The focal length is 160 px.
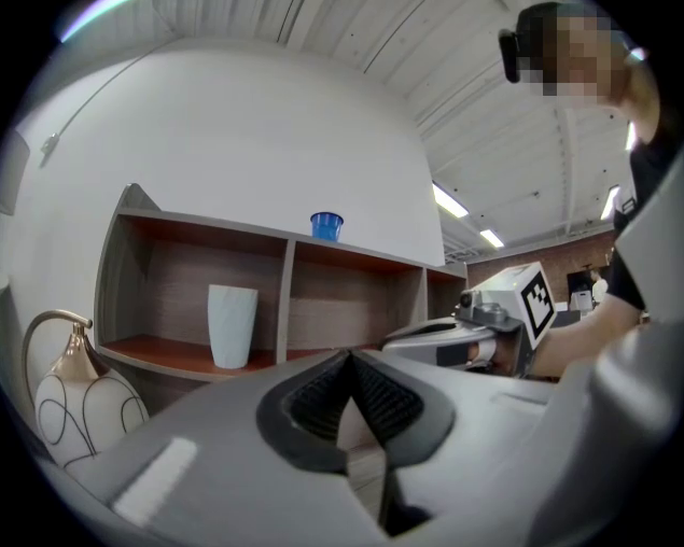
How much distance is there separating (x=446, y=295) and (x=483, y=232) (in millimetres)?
3101

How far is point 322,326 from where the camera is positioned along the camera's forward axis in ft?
1.236

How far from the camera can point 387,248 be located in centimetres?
51.0

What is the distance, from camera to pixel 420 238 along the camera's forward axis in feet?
1.968

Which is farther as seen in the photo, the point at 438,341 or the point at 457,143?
the point at 457,143

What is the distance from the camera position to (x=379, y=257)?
1.056 ft

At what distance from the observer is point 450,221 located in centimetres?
283.7

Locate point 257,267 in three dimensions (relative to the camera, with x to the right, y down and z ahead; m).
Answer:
(-0.182, -0.013, 0.331)

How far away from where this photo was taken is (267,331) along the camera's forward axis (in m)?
0.320

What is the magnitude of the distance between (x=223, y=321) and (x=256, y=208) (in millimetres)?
282

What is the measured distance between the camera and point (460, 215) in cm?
197.8

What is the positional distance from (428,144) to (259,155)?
191.8 cm

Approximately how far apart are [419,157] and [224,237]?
1007 mm

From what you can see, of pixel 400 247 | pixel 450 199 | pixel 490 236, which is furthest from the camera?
pixel 490 236

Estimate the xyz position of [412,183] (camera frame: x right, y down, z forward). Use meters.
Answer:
(0.316, -0.410, 0.648)

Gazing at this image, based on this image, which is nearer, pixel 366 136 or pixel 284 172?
pixel 284 172

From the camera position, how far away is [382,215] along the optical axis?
20.75 inches

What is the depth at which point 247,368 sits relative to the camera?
20.7 centimetres

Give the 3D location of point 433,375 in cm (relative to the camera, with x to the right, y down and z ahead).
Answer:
(4.4, 5.0, 6.5)

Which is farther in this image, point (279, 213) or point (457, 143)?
point (457, 143)

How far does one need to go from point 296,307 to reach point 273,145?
476 millimetres

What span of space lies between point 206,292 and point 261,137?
470 millimetres

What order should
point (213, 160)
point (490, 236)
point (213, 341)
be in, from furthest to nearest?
point (490, 236)
point (213, 160)
point (213, 341)
